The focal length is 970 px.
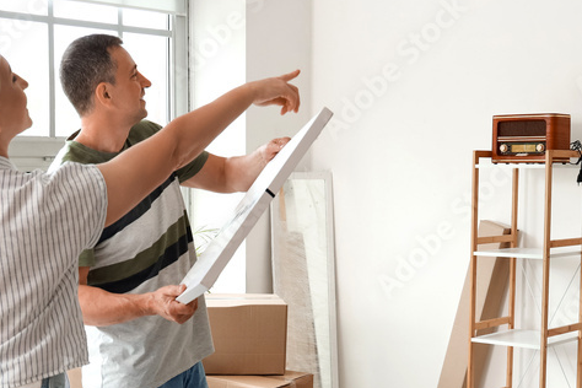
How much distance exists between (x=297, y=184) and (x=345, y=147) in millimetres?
279

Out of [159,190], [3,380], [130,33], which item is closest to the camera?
[3,380]

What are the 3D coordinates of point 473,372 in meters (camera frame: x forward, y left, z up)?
(3.90, -0.75, -0.73)

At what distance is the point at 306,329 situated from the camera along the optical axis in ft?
14.6

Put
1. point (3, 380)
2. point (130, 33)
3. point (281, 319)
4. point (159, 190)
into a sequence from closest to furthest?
point (3, 380) → point (159, 190) → point (281, 319) → point (130, 33)

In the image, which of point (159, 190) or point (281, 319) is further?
point (281, 319)

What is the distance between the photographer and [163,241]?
213 centimetres

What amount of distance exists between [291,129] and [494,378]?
1450mm

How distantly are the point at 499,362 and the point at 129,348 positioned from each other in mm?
2378

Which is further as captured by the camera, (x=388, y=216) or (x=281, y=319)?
(x=388, y=216)

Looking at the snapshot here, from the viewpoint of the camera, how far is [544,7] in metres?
3.86

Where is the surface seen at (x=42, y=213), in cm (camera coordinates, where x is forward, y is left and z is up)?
(131, 33, -3)

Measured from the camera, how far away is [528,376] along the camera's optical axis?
394cm

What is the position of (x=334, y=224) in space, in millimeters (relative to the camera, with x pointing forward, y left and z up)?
(4533, -205, -142)

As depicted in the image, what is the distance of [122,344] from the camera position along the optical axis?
2.06m

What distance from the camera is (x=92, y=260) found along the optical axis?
2.04 metres

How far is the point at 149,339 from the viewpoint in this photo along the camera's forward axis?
2.06m

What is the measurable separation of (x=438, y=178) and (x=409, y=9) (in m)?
0.75

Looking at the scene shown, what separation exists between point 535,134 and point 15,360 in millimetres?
2670

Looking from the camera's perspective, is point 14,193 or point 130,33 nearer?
point 14,193

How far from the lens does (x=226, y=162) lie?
238cm

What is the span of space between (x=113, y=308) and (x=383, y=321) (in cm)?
268

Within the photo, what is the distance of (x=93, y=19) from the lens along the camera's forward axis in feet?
13.4
